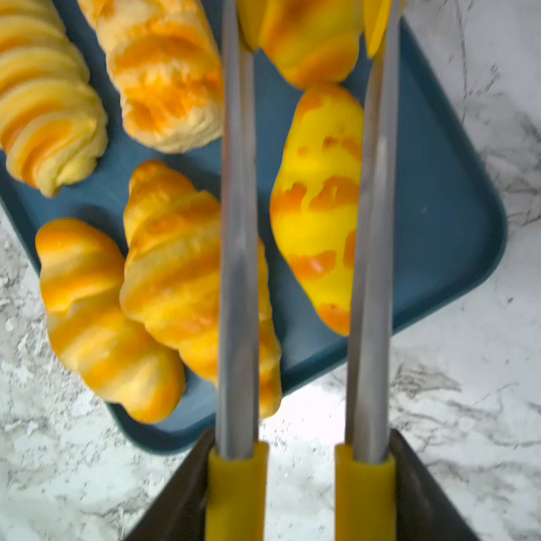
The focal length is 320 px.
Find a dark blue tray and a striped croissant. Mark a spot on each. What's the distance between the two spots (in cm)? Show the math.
Dark blue tray: at (449, 236), depth: about 19.4 cm
Striped croissant: at (105, 346), depth: about 18.1 cm
Offset across the image: about 20.9 cm
Depth offset = 19.4 - 18.1 = 1.3 cm
Distance = sqrt(offset across the image^2 + depth offset^2) = sqrt(20.9^2 + 1.3^2) = 20.9 cm
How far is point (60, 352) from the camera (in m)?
0.185
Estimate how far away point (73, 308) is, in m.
0.184
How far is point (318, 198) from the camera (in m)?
0.160
